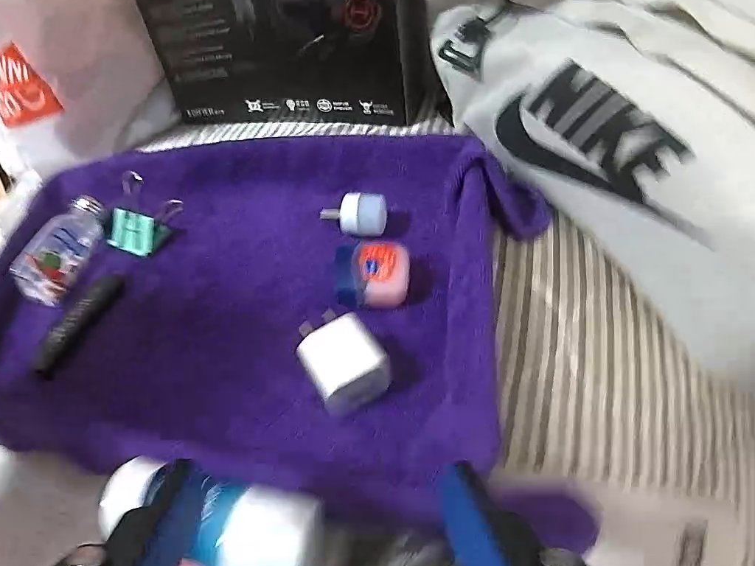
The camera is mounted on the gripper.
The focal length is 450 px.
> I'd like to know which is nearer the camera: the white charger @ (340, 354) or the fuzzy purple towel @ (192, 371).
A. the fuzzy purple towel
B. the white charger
B
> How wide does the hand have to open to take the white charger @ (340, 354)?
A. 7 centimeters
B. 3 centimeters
B
